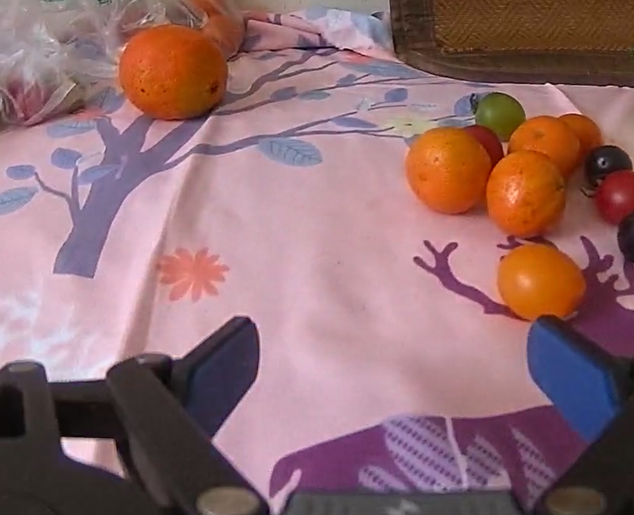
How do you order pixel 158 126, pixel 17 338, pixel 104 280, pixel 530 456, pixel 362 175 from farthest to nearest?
1. pixel 158 126
2. pixel 362 175
3. pixel 104 280
4. pixel 17 338
5. pixel 530 456

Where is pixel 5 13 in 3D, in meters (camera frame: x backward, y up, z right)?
(-0.380, 0.177, -0.248)

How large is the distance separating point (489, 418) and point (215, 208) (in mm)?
168

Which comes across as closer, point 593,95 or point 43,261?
point 43,261

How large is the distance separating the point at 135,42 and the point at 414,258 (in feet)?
0.769

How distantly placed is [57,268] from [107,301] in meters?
0.041

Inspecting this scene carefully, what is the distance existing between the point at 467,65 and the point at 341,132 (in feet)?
0.464

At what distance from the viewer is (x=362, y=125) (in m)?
0.351

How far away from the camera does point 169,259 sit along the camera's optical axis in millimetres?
259

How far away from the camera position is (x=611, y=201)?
0.822 feet

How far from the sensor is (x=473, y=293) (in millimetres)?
234

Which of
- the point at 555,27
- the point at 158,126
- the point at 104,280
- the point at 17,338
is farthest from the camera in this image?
the point at 555,27

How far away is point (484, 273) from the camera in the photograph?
0.796ft

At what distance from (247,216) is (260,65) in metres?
0.216

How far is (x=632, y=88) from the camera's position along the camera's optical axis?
1.274 feet

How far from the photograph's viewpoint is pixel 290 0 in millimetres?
489

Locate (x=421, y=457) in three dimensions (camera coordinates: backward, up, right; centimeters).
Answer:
(-17.9, -6.5, 3.1)

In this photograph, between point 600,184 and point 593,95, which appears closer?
point 600,184

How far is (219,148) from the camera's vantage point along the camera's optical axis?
0.336 meters

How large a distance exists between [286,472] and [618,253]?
174 millimetres

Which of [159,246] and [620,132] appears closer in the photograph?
[159,246]

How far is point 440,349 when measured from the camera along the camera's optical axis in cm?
21.3

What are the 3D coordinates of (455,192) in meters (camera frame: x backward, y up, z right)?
(-0.259, 0.029, 0.062)
